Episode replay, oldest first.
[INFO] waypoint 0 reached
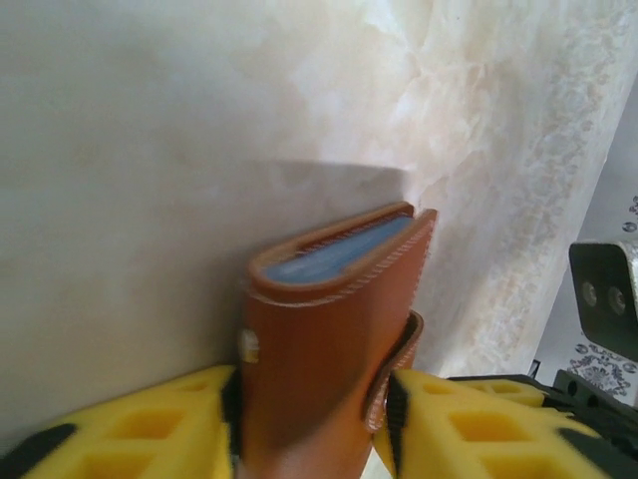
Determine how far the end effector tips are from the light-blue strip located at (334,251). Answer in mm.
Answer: 33 millimetres
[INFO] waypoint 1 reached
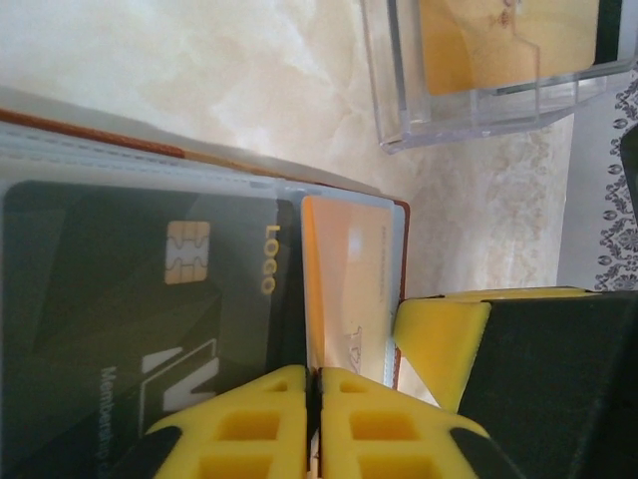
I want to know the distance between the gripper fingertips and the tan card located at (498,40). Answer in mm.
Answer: 127 millimetres
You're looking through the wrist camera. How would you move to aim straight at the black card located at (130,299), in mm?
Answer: Left 30 millimetres, up 36 millimetres
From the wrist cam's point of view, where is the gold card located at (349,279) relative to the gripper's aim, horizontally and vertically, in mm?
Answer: Right 9 millimetres, up 13 millimetres
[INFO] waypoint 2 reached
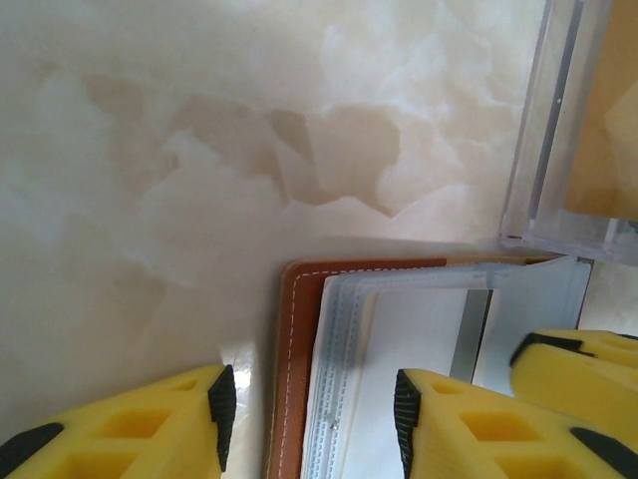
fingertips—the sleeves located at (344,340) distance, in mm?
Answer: 15 millimetres
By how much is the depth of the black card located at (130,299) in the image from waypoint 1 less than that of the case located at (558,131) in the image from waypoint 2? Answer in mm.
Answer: 86 millimetres
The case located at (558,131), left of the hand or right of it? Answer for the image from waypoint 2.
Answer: Right
